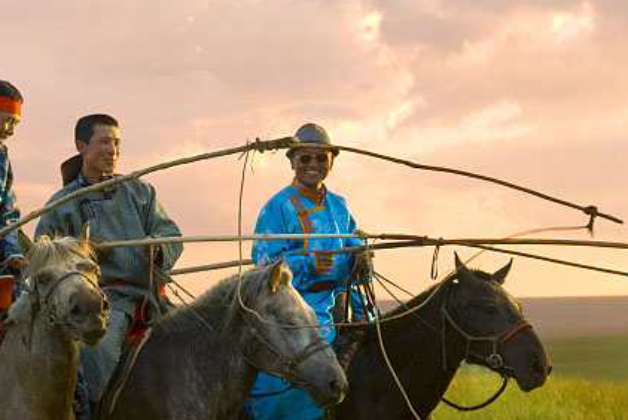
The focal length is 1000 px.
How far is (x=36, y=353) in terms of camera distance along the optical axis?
534 cm

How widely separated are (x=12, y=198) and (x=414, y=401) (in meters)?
2.97

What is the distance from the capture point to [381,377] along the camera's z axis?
657 centimetres

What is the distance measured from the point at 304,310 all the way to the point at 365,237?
1.78 feet

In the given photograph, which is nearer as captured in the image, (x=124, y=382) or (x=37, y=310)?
(x=37, y=310)

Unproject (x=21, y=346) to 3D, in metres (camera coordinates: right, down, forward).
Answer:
(-1.61, 0.75, 5.45)

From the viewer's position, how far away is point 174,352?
244 inches

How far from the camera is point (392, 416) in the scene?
21.1 ft

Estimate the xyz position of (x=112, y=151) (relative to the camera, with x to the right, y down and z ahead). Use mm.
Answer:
(-1377, -399, 6791)

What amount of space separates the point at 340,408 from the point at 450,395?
12.1 m

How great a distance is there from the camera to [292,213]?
22.8 ft

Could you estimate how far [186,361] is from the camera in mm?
6130

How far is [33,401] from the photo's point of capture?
5376 millimetres

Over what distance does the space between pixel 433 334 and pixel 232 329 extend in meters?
1.34

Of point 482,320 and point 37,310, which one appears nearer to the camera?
point 37,310

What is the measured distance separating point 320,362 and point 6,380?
68.9 inches

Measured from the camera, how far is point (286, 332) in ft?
18.5

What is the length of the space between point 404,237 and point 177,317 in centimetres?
155

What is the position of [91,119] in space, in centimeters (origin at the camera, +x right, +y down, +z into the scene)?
(-154, -62, 688)

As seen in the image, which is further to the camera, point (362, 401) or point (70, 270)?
point (362, 401)

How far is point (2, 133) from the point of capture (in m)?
6.17
